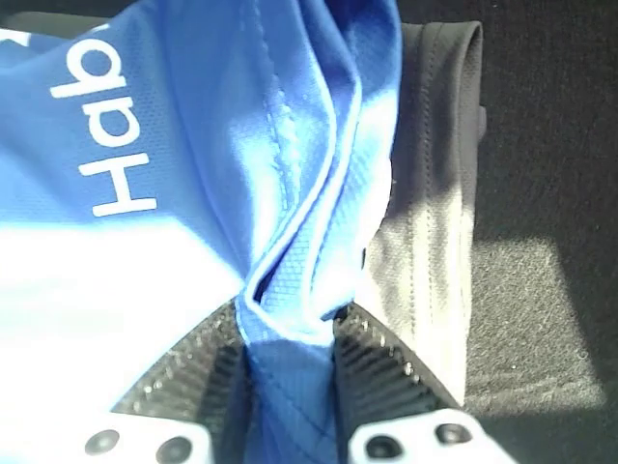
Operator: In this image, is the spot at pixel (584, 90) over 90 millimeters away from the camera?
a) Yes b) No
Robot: a
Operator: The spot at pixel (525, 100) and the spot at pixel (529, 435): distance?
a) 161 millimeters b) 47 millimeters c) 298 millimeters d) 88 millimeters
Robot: a
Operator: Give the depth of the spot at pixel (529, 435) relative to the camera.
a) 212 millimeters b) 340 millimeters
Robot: a
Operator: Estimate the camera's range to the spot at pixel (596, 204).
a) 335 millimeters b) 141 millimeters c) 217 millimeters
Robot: c
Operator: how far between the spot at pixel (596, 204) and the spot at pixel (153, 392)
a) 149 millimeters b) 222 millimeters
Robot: b
